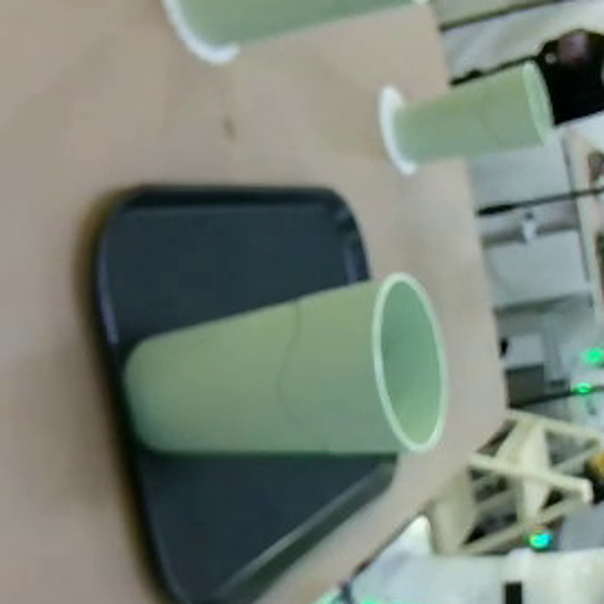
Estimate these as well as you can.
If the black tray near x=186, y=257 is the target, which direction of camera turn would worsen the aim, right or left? Right.
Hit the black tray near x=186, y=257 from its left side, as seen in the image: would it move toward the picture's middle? Yes.
